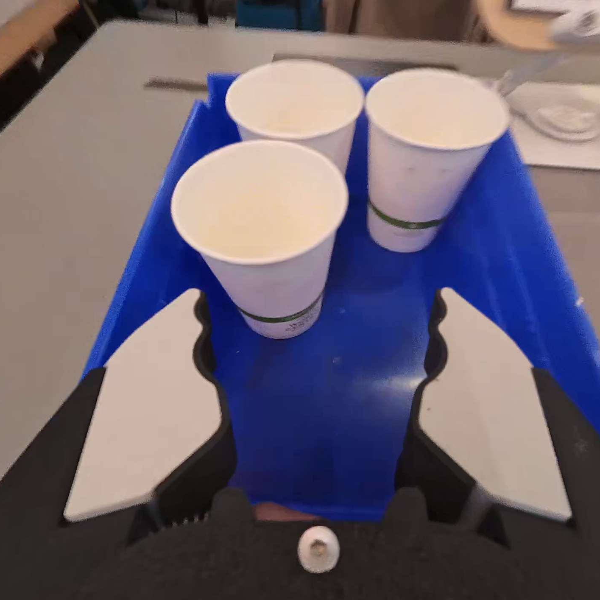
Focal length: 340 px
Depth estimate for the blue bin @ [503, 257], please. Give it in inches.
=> About 8.0 inches.
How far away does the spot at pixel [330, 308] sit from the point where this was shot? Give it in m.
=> About 0.269 meters.
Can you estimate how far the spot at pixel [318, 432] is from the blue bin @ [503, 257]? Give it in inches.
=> About 6.4 inches.
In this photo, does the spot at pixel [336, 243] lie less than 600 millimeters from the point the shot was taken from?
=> Yep.
